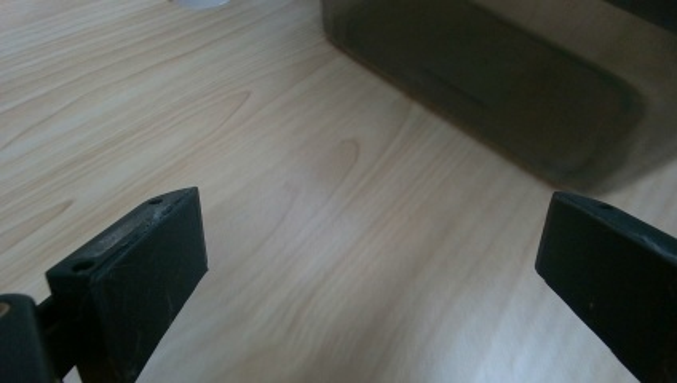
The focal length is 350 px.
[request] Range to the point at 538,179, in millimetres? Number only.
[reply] 180
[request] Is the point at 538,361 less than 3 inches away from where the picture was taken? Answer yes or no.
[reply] No.
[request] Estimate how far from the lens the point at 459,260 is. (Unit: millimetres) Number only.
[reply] 151
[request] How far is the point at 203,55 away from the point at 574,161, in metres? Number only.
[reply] 0.214
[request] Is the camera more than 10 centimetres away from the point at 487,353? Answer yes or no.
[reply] Yes.
